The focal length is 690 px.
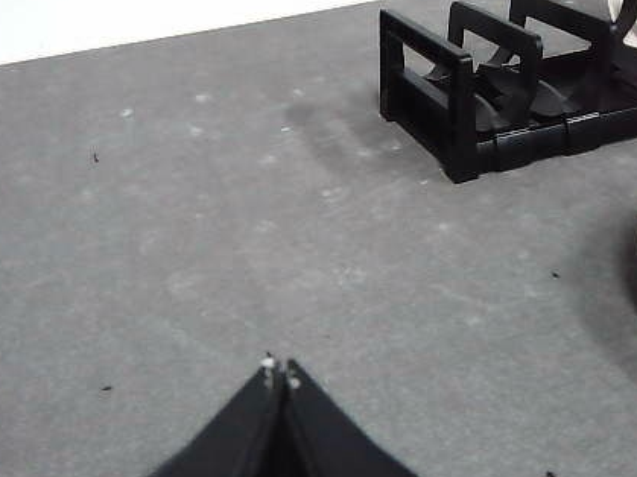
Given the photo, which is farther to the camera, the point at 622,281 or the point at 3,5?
the point at 3,5

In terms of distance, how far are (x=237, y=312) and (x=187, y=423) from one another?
0.237 ft

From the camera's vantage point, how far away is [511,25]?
0.43m

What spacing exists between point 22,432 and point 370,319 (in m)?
0.16

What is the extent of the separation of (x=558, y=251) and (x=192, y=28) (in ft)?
1.72

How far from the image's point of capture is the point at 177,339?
12.88 inches

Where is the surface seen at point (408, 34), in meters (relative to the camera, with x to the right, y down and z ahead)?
(0.059, -0.136, 0.466)

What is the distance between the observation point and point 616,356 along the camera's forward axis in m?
0.30

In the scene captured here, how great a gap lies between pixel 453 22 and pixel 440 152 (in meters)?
0.11

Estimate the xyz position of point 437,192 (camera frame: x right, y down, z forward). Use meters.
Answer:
(0.072, -0.028, 0.427)

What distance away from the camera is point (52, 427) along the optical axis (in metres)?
0.29

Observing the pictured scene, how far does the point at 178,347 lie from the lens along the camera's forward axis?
323 mm

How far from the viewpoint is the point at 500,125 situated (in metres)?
0.44

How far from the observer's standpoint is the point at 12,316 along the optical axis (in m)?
0.35

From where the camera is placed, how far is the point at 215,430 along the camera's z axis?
9.9cm

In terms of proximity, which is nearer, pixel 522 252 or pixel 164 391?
pixel 164 391

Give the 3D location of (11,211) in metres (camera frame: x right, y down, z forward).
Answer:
(-0.201, -0.017, 0.443)

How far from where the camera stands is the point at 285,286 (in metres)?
0.36

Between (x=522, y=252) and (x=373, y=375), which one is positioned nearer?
(x=373, y=375)

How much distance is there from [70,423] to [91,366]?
0.109ft

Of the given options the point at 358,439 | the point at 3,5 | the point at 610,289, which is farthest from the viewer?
the point at 3,5

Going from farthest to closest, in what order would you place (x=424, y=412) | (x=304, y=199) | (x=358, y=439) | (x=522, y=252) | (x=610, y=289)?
(x=304, y=199) > (x=522, y=252) > (x=610, y=289) > (x=424, y=412) > (x=358, y=439)

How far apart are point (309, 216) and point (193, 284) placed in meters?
0.09
